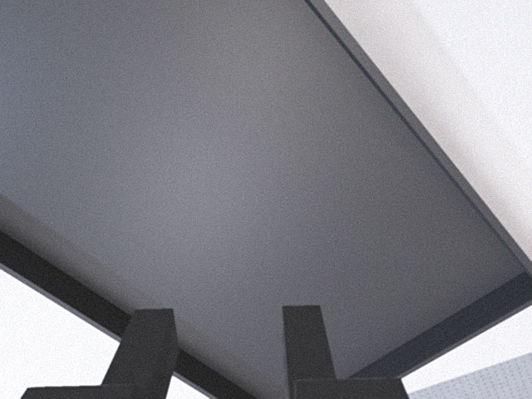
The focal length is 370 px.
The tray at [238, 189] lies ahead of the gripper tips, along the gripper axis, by 9 centimeters.
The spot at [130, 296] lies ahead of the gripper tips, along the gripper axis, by 9 centimeters.
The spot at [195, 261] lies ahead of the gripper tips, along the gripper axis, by 9 centimeters.
